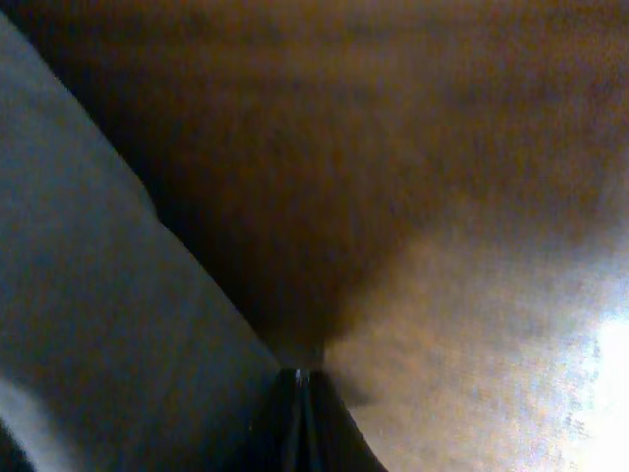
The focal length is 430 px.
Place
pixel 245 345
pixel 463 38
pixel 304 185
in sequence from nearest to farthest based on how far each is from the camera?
pixel 463 38
pixel 304 185
pixel 245 345

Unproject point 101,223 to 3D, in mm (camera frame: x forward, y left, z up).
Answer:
(79, 41, 2)

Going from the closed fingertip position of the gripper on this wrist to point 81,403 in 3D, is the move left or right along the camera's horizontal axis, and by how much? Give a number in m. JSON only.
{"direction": "left", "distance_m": 0.039}

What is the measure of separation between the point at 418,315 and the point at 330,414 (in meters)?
0.023

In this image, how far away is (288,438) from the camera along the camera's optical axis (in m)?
0.063

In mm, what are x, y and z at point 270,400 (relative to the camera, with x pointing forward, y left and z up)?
(75, 8, -29)

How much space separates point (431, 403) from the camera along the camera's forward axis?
3.47 inches

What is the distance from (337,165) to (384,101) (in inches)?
0.50

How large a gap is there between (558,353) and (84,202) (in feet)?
0.281

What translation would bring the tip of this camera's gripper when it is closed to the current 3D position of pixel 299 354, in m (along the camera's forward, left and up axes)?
(0.005, 0.000, 0.007)

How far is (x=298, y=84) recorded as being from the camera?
6.1 cm

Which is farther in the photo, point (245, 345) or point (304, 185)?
point (245, 345)

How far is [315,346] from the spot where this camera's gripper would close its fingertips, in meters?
0.010

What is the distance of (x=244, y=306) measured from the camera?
9.9 centimetres

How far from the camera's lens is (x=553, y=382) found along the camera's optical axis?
2.77 inches

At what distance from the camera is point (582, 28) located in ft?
0.142

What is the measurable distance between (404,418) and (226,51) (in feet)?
0.272

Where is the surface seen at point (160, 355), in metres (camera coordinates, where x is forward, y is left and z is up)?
(0.083, 0.031, -0.024)

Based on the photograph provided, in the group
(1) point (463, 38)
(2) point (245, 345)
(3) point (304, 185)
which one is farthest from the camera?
(2) point (245, 345)

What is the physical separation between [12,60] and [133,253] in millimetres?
41

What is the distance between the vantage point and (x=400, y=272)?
0.072 metres

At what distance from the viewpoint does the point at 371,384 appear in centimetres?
9.4

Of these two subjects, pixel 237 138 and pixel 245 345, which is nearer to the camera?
pixel 237 138

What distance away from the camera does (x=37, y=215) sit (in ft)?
0.243

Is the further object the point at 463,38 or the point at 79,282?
the point at 79,282
